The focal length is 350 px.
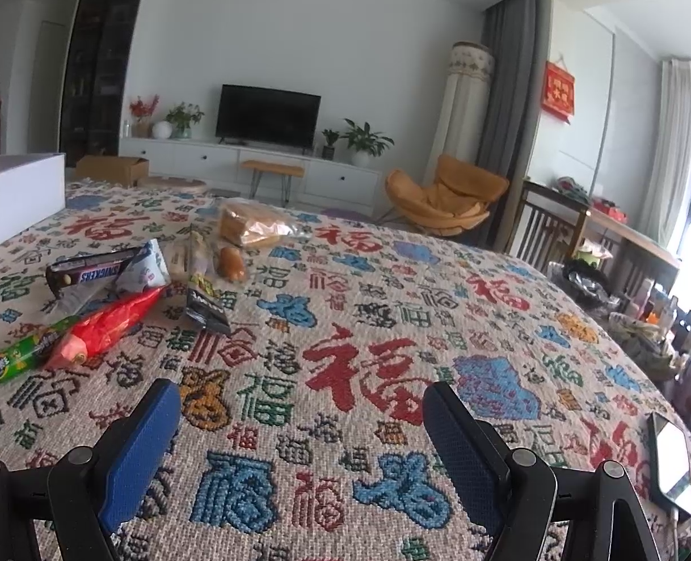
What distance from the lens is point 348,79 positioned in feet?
8.63

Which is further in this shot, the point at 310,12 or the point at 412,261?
the point at 310,12

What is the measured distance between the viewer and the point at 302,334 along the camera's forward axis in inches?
12.45

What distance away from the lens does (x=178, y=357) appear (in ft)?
0.79

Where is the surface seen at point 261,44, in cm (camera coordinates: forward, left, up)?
(244.0, 63.9, 202.6)

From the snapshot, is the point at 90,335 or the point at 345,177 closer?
the point at 90,335

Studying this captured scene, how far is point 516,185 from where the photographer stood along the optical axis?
7.525ft

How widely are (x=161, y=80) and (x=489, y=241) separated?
3.09 m

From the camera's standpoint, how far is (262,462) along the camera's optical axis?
0.602ft

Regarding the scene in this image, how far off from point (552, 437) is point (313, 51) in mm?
3094

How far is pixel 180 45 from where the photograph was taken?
2.33m

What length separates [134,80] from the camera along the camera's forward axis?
238.0 centimetres

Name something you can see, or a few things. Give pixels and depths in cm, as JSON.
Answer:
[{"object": "small dark packet", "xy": [206, 310], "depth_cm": 28.1}]

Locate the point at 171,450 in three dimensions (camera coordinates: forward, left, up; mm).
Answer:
(170, 100, -101)

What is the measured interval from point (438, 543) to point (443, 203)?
7.611ft

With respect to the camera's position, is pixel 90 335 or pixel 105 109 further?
pixel 105 109

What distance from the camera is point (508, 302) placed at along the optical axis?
513 mm

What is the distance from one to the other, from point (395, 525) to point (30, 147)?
4329mm
